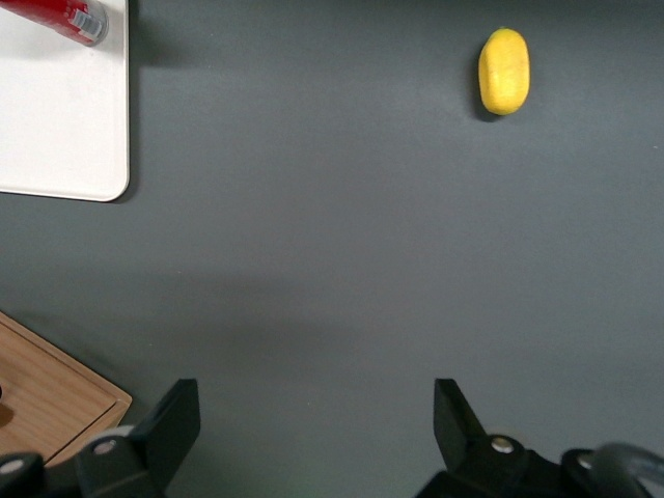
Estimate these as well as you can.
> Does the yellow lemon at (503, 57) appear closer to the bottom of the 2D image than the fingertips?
No.
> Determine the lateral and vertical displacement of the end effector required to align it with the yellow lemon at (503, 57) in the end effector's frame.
Right 17.7 cm and up 21.5 cm.
